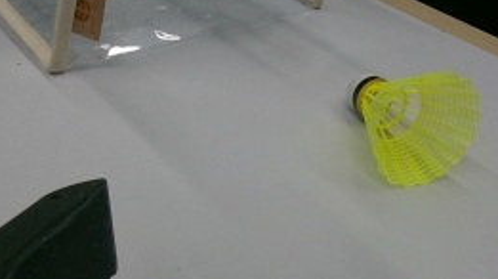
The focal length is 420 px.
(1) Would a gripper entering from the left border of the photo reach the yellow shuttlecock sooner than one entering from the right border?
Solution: no
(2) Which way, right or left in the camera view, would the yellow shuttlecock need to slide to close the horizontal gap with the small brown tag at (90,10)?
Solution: left
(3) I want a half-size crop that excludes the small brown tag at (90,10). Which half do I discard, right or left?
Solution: left
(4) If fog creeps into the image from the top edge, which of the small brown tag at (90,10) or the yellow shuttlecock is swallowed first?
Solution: the small brown tag
